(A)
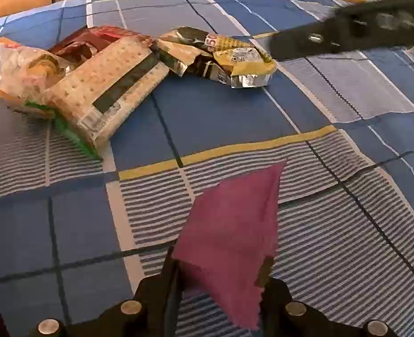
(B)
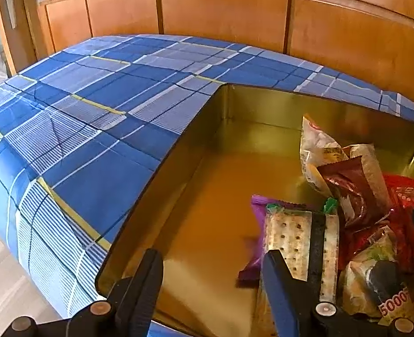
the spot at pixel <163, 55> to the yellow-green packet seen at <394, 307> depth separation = 44.3 centimetres.
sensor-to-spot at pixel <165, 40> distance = 66.2 centimetres.
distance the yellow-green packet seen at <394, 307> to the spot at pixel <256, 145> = 22.7 centimetres.
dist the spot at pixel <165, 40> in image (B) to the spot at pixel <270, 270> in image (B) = 69.1 centimetres.
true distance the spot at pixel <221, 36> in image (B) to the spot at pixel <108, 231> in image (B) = 58.6 centimetres.
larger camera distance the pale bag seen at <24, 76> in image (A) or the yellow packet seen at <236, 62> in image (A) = The yellow packet.
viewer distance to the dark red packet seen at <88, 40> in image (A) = 19.1 centimetres.
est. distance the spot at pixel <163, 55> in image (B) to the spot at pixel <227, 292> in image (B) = 52.5 centimetres.
